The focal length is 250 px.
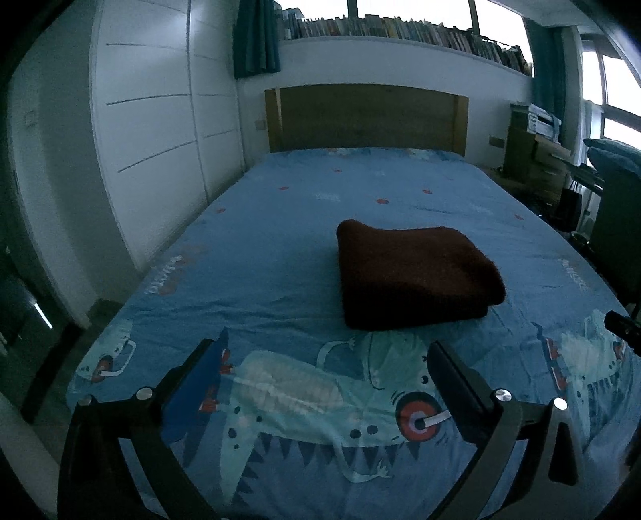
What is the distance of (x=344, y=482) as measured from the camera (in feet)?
0.557

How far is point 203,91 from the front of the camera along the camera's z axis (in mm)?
1228

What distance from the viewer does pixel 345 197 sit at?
0.797 meters

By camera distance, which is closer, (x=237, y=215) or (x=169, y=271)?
(x=169, y=271)

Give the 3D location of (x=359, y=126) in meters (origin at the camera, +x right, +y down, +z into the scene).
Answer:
(0.314, -1.141, 1.740)

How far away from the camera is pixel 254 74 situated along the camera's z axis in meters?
1.561

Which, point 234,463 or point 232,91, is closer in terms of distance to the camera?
point 234,463

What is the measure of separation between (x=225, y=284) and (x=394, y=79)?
6.623 ft

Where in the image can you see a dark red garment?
(413, 276)

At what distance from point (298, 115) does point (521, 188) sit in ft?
6.202

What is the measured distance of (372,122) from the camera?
5.600 feet

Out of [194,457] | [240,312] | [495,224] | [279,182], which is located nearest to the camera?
[194,457]

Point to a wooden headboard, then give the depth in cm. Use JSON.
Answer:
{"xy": [365, 116], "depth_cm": 168.9}

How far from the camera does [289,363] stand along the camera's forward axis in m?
0.292

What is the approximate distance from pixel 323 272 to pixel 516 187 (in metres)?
1.903

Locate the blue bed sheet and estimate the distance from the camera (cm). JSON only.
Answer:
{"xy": [281, 248], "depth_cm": 52.4}

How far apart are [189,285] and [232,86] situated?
6.603 ft

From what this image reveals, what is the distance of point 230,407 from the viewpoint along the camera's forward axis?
23.8 cm

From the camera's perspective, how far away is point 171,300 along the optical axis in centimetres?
38.9

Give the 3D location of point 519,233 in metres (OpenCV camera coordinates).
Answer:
(0.631, -0.112, 0.598)
